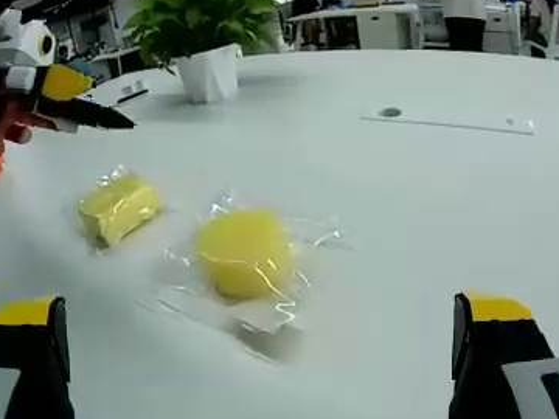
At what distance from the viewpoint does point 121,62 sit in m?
4.936

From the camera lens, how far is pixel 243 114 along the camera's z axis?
25.14 inches

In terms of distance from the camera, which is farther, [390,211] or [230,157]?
[230,157]

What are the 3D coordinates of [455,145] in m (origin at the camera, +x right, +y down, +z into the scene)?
(0.245, -0.080, 0.400)

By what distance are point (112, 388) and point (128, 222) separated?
0.680 ft

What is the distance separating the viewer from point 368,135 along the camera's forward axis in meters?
0.467

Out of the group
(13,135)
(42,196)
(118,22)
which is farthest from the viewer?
(118,22)

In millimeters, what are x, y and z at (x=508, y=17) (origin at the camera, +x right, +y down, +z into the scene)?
(2059, -1545, 1962)

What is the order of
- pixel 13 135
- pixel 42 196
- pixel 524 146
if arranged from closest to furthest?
pixel 13 135
pixel 524 146
pixel 42 196

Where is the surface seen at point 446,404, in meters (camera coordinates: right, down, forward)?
(0.105, 0.127, 0.160)

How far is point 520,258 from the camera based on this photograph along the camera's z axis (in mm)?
230

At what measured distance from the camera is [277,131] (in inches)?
21.21

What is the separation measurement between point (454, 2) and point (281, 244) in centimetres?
259.1

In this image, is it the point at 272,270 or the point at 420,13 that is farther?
the point at 420,13

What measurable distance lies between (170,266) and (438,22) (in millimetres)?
3188

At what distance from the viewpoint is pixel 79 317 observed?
0.261 meters

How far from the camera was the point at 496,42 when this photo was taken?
6.910 ft

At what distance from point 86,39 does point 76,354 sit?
6649 millimetres

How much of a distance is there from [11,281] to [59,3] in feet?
21.594

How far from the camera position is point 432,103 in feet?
1.726

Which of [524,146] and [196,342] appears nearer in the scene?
[196,342]

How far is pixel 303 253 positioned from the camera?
299 mm

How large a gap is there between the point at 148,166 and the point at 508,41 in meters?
3.060
